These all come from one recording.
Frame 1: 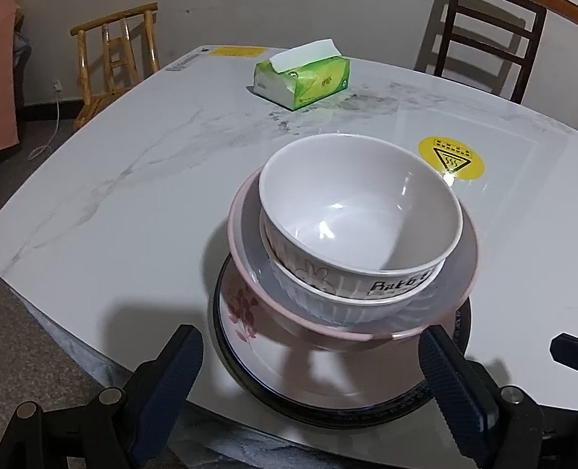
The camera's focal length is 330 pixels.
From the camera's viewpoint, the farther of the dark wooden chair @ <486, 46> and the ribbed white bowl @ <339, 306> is the dark wooden chair.
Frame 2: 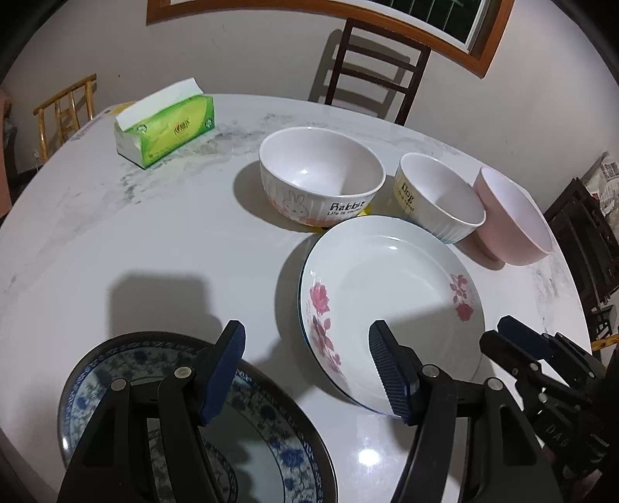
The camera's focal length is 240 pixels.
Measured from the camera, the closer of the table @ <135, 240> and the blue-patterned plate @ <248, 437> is the blue-patterned plate.
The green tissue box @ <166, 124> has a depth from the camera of 22.5 cm.
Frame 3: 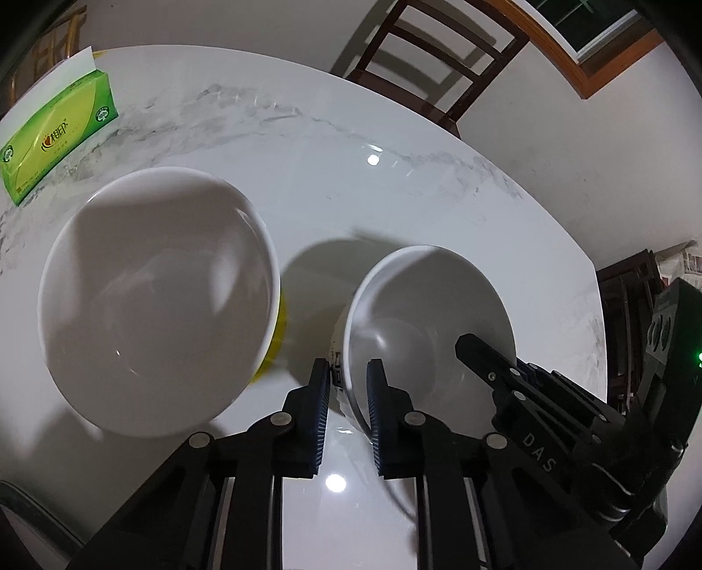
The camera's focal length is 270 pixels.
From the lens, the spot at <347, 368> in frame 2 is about 15.7 cm away.
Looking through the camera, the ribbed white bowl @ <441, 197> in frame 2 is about 26.9 cm away.
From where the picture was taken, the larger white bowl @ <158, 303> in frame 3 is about 12.6 cm away.
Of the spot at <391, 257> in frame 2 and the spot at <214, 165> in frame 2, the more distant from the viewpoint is the spot at <214, 165> in frame 2.
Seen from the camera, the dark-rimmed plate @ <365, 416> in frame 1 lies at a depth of 16.8 cm.
